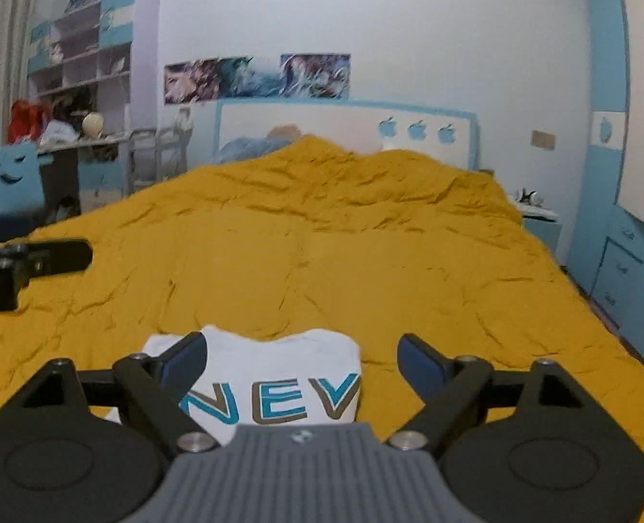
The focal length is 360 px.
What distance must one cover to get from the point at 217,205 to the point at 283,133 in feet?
3.01

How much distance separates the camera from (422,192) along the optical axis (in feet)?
4.72

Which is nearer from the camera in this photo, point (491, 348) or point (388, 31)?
point (491, 348)

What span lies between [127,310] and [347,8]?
2051 millimetres

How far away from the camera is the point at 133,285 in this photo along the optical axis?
2.136 feet

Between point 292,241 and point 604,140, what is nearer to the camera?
point 292,241

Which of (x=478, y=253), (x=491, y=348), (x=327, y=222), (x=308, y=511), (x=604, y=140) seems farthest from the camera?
(x=604, y=140)

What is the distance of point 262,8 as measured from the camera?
6.025ft

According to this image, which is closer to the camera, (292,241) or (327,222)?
(292,241)

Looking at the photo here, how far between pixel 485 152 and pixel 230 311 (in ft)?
6.16

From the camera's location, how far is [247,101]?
80.80 inches

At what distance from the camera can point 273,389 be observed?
37.7 centimetres

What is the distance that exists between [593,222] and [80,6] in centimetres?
389.6

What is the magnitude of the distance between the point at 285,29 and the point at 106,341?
6.848 ft

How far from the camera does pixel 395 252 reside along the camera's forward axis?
2.917ft

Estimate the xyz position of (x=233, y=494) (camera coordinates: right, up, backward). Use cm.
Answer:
(-1.3, -3.6, -4.5)

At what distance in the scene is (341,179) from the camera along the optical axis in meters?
1.56

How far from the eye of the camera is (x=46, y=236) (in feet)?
2.69

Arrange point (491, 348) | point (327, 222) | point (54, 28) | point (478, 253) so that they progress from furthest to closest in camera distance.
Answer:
point (54, 28), point (327, 222), point (478, 253), point (491, 348)

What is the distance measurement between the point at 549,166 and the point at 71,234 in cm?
240.2

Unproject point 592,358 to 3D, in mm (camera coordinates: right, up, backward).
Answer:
(445, -161, -453)

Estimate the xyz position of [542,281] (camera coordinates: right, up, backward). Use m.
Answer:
(0.540, -0.051, -0.763)

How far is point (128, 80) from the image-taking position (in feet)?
6.18
